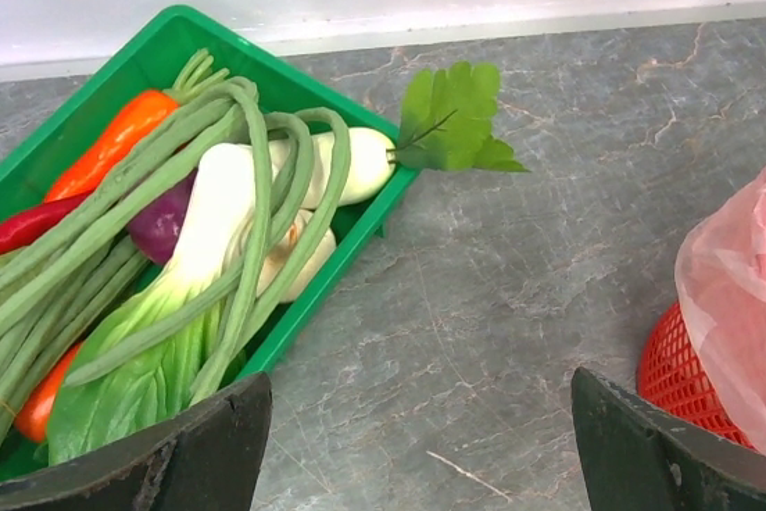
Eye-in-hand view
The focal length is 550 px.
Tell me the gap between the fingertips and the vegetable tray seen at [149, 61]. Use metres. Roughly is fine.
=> 0.42 meters.
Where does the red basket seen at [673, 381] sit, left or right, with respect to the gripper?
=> Right.
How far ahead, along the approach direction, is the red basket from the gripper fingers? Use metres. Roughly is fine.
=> 0.11 meters.
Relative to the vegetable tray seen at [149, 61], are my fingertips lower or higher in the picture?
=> Lower.
